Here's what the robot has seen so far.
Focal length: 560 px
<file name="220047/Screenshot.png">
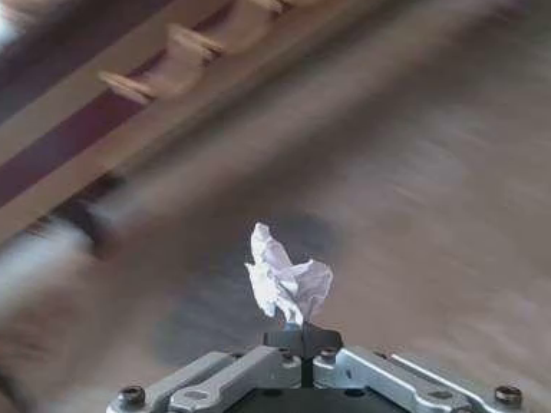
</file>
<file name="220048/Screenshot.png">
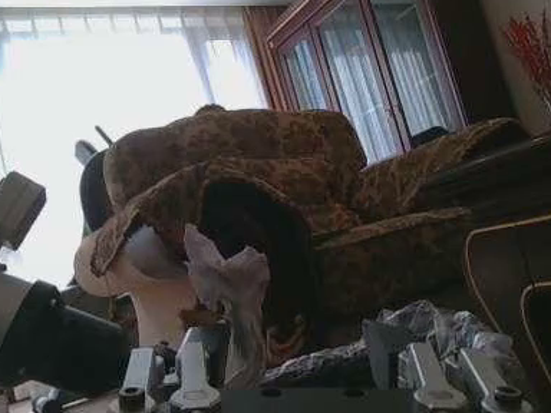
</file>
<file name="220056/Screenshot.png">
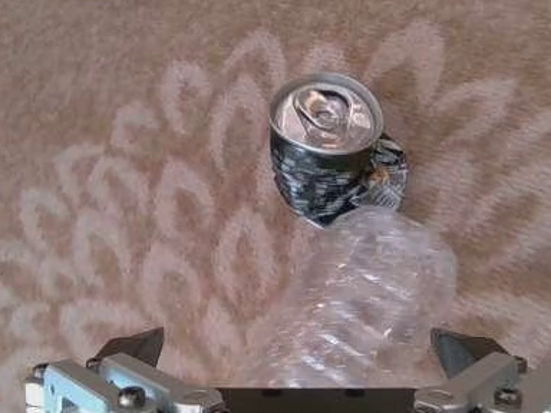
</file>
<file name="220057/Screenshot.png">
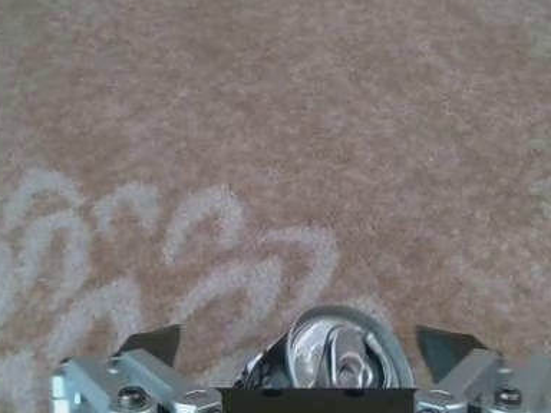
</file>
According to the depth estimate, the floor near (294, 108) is 0.348 metres from the camera.
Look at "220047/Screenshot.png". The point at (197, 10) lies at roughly 0.658 metres from the camera.
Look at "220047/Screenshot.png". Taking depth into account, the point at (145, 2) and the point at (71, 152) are 0.224 metres apart.
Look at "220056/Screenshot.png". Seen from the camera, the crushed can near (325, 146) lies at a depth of 0.263 metres.
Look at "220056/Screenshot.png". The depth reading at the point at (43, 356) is 0.331 metres.
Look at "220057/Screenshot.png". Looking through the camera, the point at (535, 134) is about 0.341 metres away.
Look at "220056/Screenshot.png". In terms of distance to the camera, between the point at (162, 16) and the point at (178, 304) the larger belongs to the point at (162, 16).
